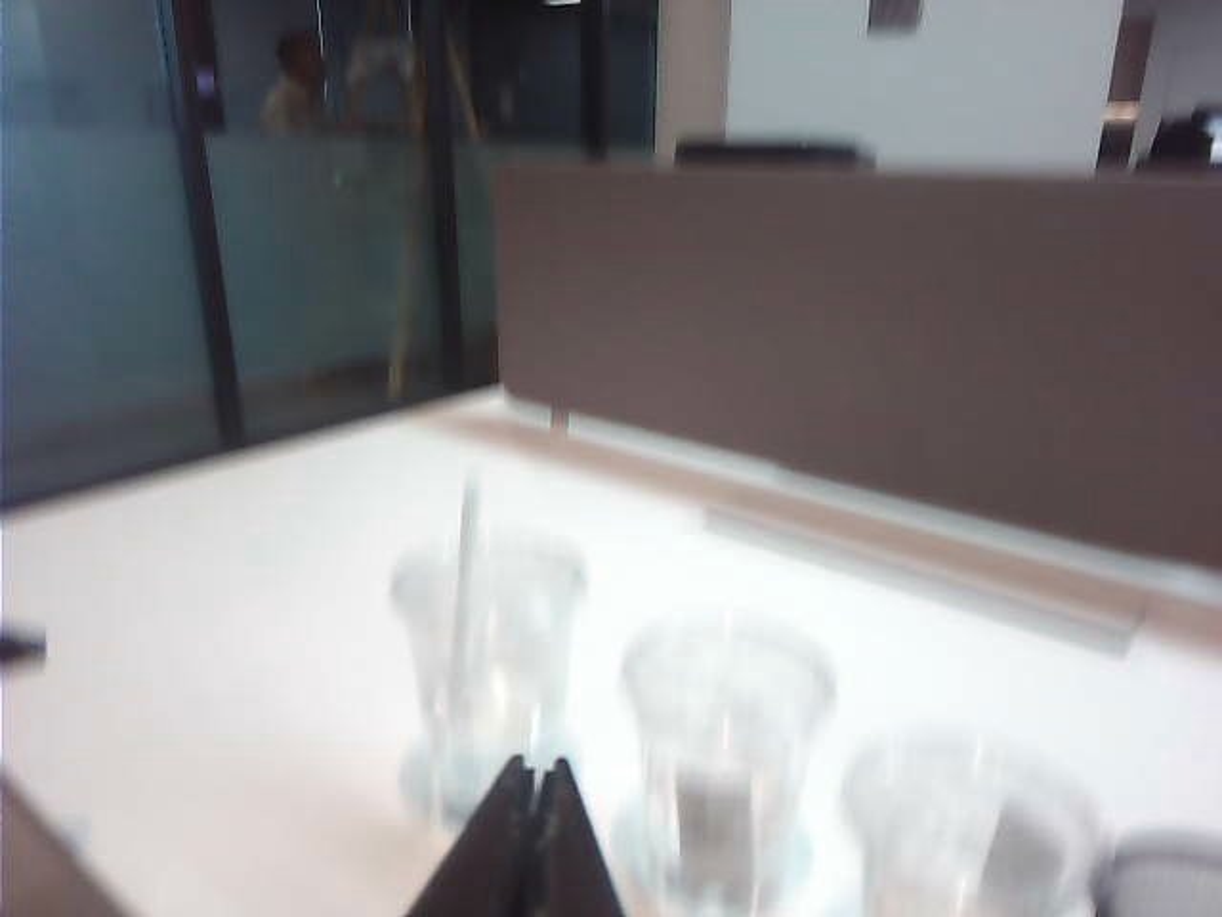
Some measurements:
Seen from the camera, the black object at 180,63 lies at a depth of 319.6 centimeters.
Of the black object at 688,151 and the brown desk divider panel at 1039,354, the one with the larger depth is the black object.
